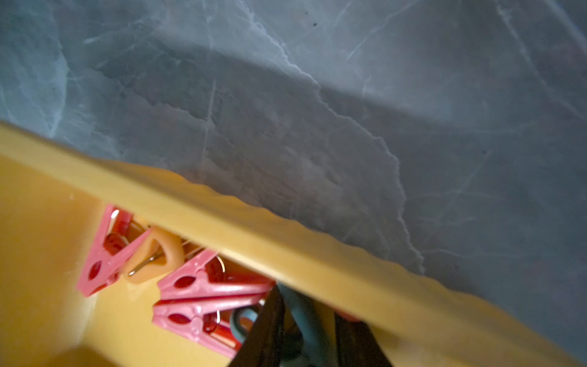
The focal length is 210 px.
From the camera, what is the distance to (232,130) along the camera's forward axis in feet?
0.352

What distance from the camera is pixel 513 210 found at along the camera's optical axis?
0.296 ft

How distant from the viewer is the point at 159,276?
108 mm

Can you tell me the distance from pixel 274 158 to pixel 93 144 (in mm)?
108

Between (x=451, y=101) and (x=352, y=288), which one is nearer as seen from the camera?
(x=352, y=288)

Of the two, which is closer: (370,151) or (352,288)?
(352,288)

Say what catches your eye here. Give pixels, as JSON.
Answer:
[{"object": "grey-blue clothespin", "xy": [304, 314]}]

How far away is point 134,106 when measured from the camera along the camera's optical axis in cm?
11.5

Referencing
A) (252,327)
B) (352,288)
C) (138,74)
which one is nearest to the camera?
(352,288)

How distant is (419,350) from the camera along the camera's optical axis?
9.2 centimetres

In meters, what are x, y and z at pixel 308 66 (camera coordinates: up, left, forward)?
(0.052, -0.004, 0.102)

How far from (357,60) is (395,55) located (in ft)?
0.057

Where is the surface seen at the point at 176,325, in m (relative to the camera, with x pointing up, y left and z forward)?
(-0.063, 0.058, 0.096)

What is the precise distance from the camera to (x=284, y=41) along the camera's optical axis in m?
0.104

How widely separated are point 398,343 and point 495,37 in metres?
0.135

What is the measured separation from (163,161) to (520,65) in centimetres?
17.8

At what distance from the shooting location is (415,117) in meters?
0.096

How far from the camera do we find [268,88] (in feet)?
0.344
